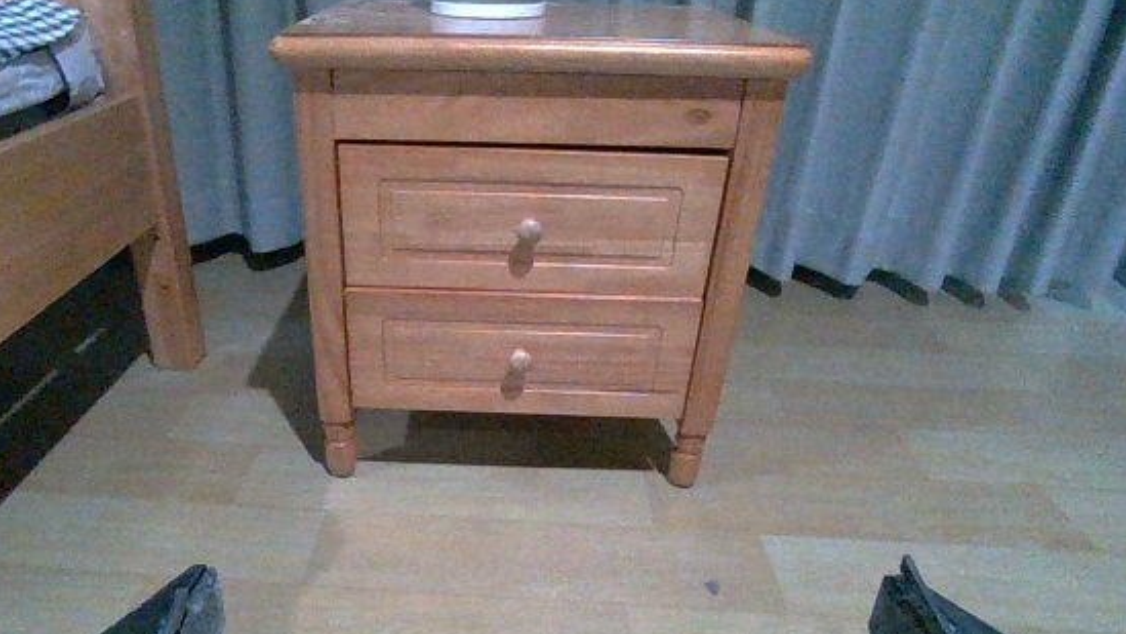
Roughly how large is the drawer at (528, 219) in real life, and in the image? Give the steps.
True size ≈ 36.2 cm
Edges: (343, 213), (714, 227)
Size in pixels = √((714 - 343)² + (227 - 213)²) = 371 px
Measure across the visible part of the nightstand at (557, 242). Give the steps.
True size ≈ 43.3 cm
Edges: (307, 235), (749, 248)
Size in pixels = √((749 - 307)² + (248 - 235)²) = 442 px
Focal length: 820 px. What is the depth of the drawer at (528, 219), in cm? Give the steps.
Distance = focal length × true size / size in pixels = 820 × 36.2 / 371 = 80.0 cm
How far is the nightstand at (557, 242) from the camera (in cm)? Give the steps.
Distance = focal length × true size / size in pixels = 820 × 43.3 / 442 = 80.3 cm
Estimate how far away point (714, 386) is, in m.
0.877
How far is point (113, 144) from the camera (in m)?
0.904
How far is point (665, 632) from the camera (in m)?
0.766
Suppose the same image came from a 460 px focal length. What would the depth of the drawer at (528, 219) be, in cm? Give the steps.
Distance = focal length × true size / size in pixels = 460 × 36.2 / 371 = 44.9 cm
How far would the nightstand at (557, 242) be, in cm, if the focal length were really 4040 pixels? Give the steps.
Distance = focal length × true size / size in pixels = 4040 × 43.3 / 442 = 395.8 cm
